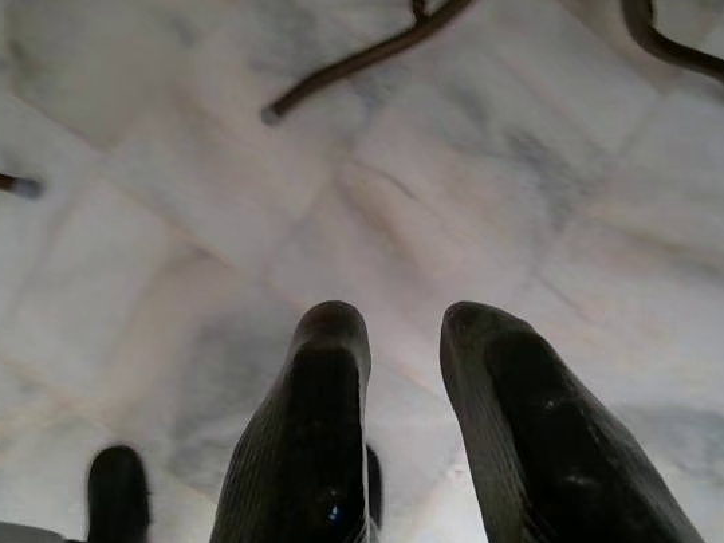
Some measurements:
**Work out how far point (205, 417) is from the camera's viewpoint. Give it in meters.**
0.656 m.

**Find the depth of point (319, 256). Give it in meters.**
0.700 m.

**Checking: how far is point (246, 267) from my camera right now (meters)?**
0.702 m.

**What is the depth value of point (19, 398) (meters)?**
0.667 m.

**How far back from the lens is point (307, 288) (meters)?**
0.690 m.

**Work out how far point (319, 256) is from point (679, 169). Give it in meters.**
0.516 m.

**What distance is point (593, 279) from the camera at (meters)?**
0.691 m.

